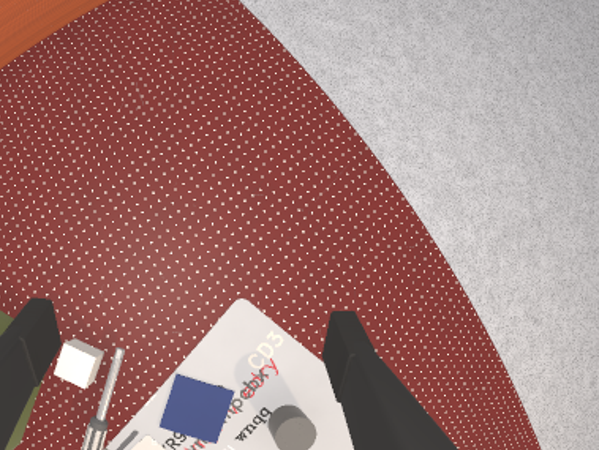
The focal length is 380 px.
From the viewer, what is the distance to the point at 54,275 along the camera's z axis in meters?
0.328

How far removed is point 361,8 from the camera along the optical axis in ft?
4.078

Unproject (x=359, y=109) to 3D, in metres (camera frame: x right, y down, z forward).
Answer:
(0.196, -0.358, 1.156)

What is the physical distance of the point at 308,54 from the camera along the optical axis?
3.762ft

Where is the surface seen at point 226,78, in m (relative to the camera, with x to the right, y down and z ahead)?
(-0.079, -0.169, 0.410)

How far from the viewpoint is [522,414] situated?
0.449 metres

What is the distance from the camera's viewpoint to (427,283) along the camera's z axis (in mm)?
432

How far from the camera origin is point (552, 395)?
1.216 meters

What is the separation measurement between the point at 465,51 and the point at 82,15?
4.660 feet

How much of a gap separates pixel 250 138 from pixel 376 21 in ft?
3.675

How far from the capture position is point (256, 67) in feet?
1.384

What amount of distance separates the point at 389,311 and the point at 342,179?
0.514 ft

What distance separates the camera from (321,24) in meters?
1.183
